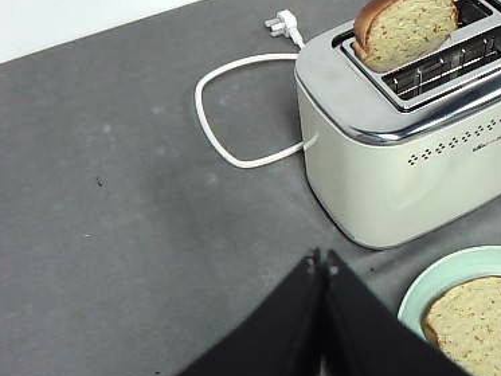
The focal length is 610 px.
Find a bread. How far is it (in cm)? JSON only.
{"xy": [408, 19], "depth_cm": 53.7}
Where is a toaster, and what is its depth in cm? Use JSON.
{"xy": [411, 145], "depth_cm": 48.5}
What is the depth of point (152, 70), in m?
0.820
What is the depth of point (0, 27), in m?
0.815
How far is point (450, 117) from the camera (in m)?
0.486
